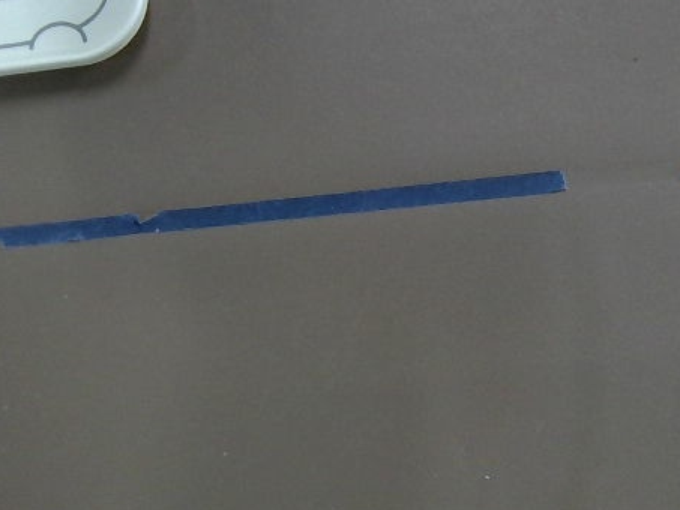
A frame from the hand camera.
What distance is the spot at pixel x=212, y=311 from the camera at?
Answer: Roughly 32.2 cm.
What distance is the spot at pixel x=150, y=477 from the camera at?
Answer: Roughly 32.1 cm.
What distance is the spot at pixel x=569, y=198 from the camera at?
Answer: Roughly 30.4 cm.
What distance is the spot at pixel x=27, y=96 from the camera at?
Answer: Roughly 34.0 cm.
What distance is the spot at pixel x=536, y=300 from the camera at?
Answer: Roughly 30.3 cm.
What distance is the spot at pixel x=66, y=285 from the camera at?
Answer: Roughly 33.2 cm.
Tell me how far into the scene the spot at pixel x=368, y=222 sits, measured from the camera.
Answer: Its depth is about 31.5 cm.
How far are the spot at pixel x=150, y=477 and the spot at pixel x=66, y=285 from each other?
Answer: About 9.6 cm.
